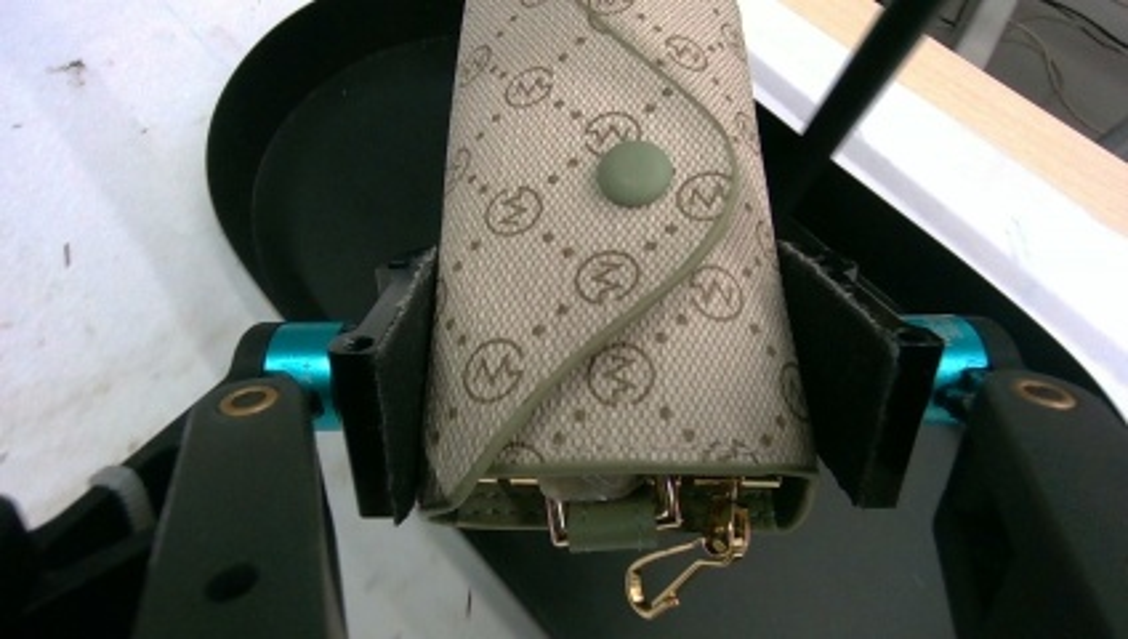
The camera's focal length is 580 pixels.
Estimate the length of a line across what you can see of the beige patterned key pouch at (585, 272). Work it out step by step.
Real span ≈ 5.7 cm
Endpoints: (441, 262), (778, 286)
Span in pixels = √((778 − 441)² + (286 − 262)²) = 338 px
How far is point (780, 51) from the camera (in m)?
0.250
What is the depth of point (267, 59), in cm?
18.0
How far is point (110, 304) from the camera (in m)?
0.167
